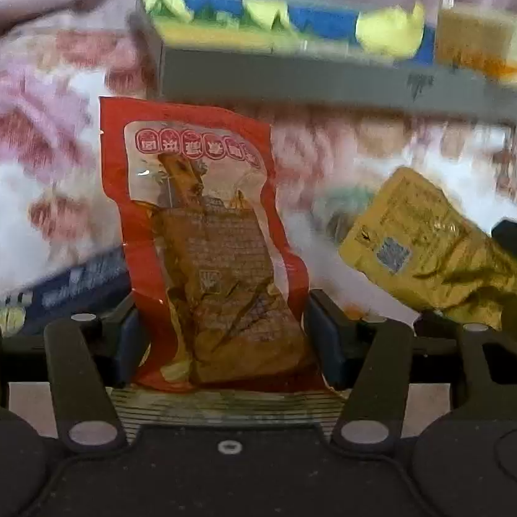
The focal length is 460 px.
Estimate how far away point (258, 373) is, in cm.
11.7
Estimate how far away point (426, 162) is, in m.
0.364
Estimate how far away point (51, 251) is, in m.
0.234
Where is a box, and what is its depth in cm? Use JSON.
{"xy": [322, 67], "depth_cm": 27.6}
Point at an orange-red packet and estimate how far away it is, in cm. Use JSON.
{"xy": [219, 282], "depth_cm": 13.0}
